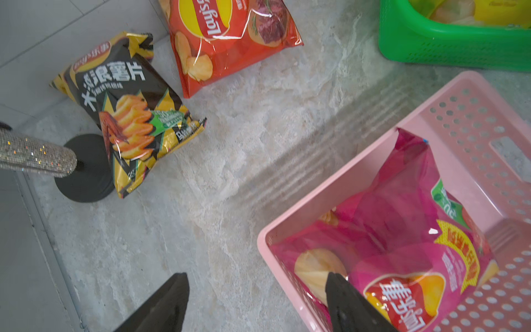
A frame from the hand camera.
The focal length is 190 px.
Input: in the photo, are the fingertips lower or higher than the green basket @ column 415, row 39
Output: lower
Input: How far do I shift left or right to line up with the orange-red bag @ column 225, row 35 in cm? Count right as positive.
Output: -5.0
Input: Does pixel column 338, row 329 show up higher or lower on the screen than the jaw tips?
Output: lower
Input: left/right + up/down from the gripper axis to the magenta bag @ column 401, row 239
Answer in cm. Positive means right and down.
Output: [14.0, 4.8]
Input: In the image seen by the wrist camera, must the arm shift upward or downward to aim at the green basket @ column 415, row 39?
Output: up
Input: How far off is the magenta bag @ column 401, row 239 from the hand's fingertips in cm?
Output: 16.5
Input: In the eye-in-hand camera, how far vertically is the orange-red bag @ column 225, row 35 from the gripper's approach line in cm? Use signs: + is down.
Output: -13.6
